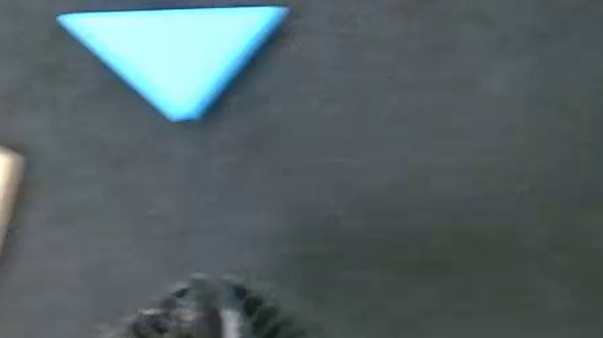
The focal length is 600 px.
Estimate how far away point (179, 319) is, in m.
0.111
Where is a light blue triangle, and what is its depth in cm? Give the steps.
Location: (175, 51)
Edges: (172, 9), (177, 120)
Size in the image = sqrt((177 - 172)^2 + (120 - 9)^2) = 111 px
Actual size: about 2.4 cm
Distance = focal length * actual size / size in the image = 600 * 2.4 / 111 = 13.0 cm
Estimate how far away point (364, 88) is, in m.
0.148
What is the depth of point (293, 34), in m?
0.145
